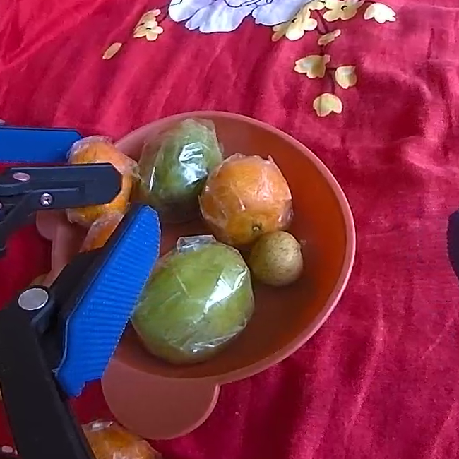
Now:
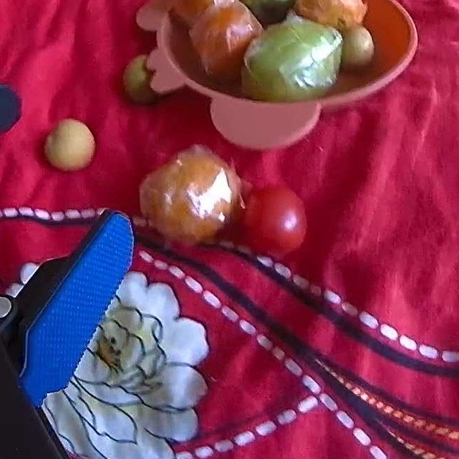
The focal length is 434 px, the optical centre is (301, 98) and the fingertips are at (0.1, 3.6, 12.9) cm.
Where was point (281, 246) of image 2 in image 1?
out of view
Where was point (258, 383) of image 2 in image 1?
out of view
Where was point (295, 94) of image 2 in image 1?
[196, 356]
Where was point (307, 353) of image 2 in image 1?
out of view
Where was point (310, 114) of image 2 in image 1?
[208, 399]
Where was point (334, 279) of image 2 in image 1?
out of view
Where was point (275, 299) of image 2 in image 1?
out of view
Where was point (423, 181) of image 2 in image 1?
[358, 458]
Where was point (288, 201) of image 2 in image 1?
out of view
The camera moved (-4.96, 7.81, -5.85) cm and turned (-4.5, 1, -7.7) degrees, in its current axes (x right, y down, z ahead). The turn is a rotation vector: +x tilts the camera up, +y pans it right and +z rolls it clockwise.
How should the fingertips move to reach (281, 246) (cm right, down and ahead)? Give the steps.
In image 1: out of view, so can't triangulate
Depth by eye ~ 15.9 cm
Right of the camera ~ -0.8 cm
Down from the camera ~ 5.7 cm
From the fingertips = (right, down, depth) - fingertips = (-0.8, 5.7, 15.9) - (0.1, 3.6, 12.9) = (-0.9, 2.1, 3.0) cm
Would closing now pinch that exact spot? no
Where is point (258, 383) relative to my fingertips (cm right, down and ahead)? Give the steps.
In image 1: out of view, so can't triangulate
Depth by eye ~ 12.8 cm
Right of the camera ~ -1.5 cm
Down from the camera ~ 10.0 cm
From the fingertips = (right, down, depth) - fingertips = (-1.5, 10.0, 12.8) - (0.1, 3.6, 12.9) = (-1.6, 6.4, -0.1) cm
Would closing now pinch that exact spot? no
